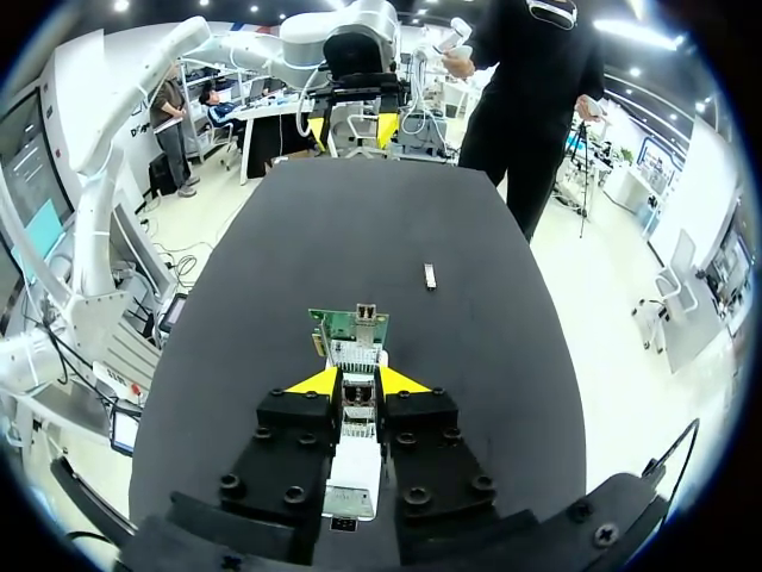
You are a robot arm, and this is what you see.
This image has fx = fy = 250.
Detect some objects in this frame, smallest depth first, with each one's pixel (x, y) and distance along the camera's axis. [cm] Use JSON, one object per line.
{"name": "white desk", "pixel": [248, 114], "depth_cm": 161.7}
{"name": "computer monitor", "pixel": [272, 85], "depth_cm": 200.4}
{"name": "computer monitor", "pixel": [257, 86], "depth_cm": 203.6}
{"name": "white office chair", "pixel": [222, 136], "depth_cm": 230.0}
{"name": "white desk", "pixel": [455, 94], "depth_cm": 379.6}

